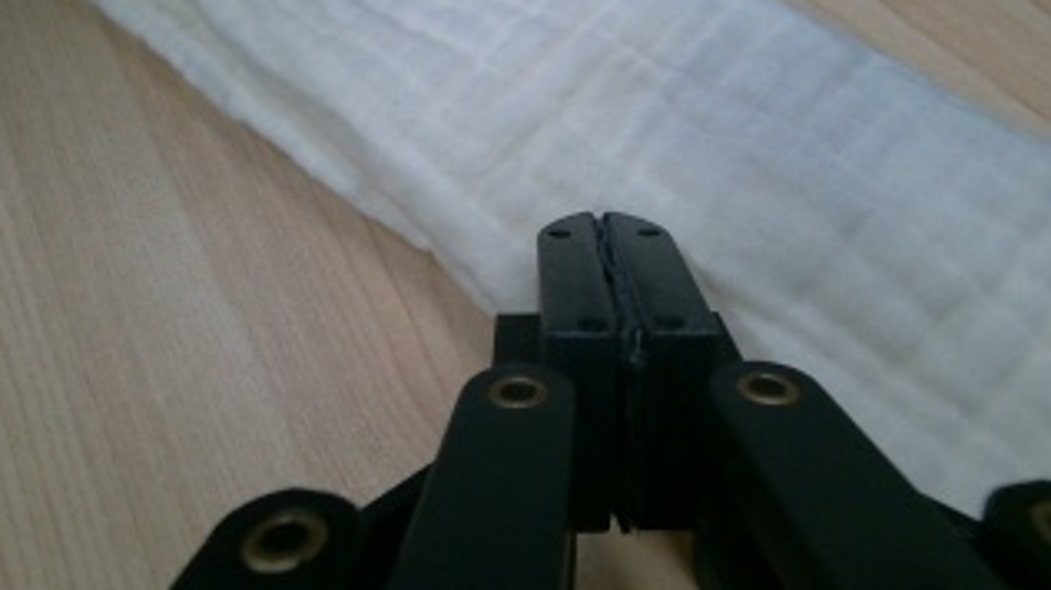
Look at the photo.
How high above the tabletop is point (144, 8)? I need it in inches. approx. 0.0in
